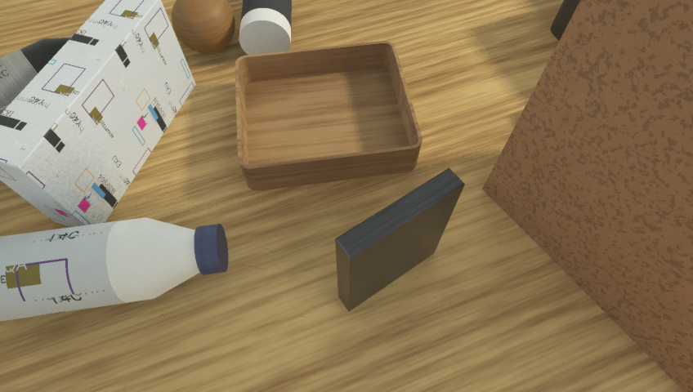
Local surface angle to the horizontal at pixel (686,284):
90°
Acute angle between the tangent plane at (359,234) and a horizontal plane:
0°
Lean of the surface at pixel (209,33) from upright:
13°
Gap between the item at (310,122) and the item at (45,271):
4.2 cm
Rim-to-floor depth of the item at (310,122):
2.7 cm
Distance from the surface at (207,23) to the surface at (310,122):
11.5 cm
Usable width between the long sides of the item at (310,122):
10.4 cm
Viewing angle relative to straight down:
30°
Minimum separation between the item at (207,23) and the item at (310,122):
3.4 cm
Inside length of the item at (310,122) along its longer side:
12.3 cm
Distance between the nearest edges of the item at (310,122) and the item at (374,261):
5.6 cm
